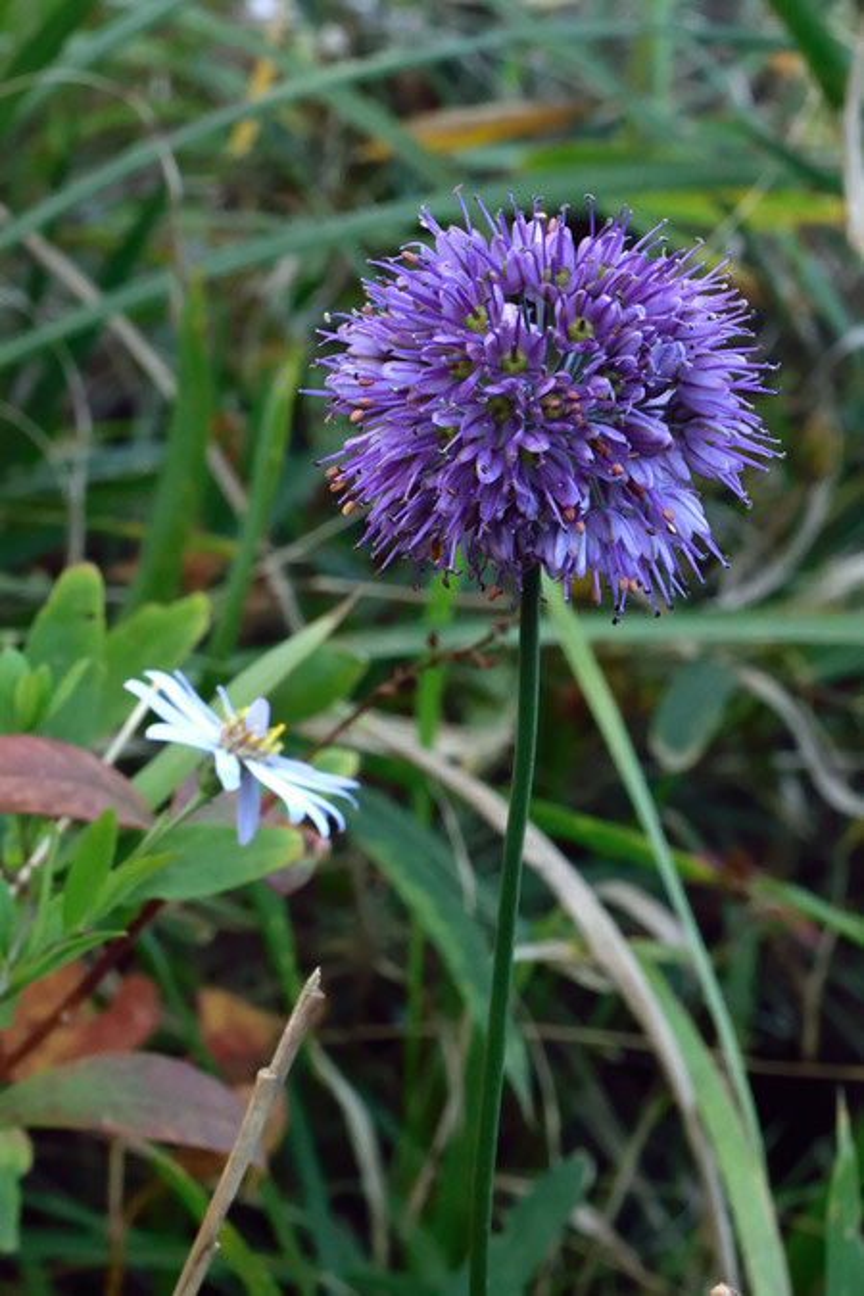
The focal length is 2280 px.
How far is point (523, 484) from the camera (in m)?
0.204
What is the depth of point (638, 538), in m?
0.210
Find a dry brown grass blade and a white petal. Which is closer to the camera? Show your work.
Dry brown grass blade: pixel (596, 943), depth ≈ 28.4 cm
White petal: pixel (296, 797), depth ≈ 20.8 cm
Depths: 20.8 < 28.4
Closer: white petal
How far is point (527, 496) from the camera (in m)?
0.202
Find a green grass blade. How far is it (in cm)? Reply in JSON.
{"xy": [657, 840], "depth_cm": 27.4}
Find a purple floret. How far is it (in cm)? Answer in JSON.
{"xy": [546, 404], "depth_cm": 20.4}
